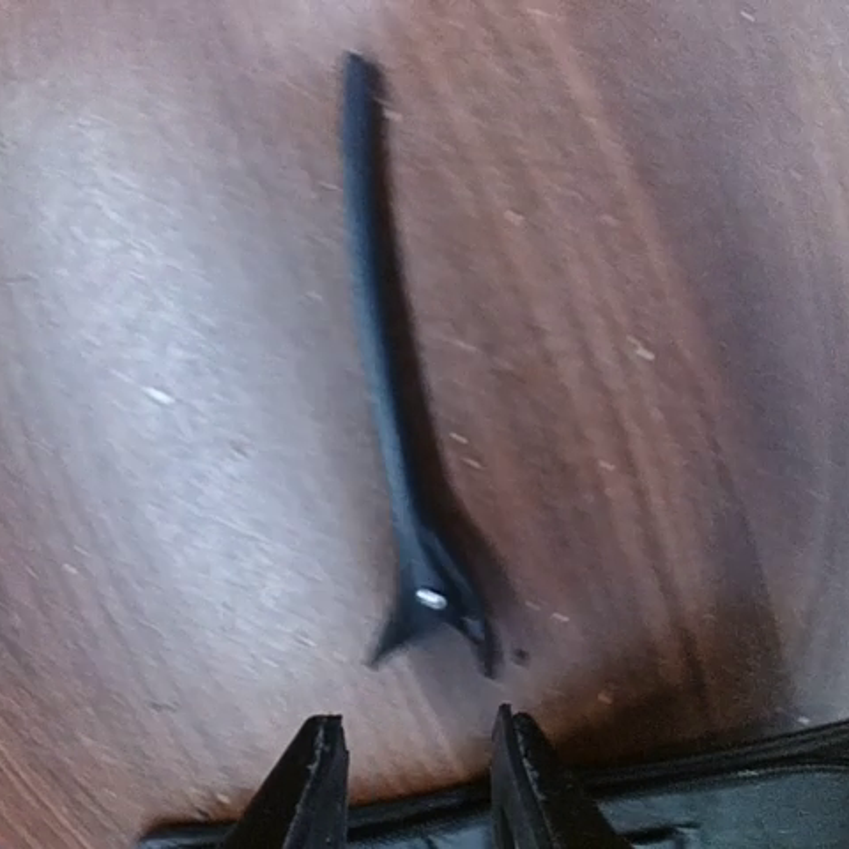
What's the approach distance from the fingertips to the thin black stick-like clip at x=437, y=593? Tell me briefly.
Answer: The thin black stick-like clip at x=437, y=593: 3.1 centimetres.
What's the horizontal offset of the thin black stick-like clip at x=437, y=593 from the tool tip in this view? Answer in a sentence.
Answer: It's 0.4 centimetres right.
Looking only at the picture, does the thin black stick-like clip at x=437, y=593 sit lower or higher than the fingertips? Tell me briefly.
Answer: In the picture, the thin black stick-like clip at x=437, y=593 appears higher than the fingertips.
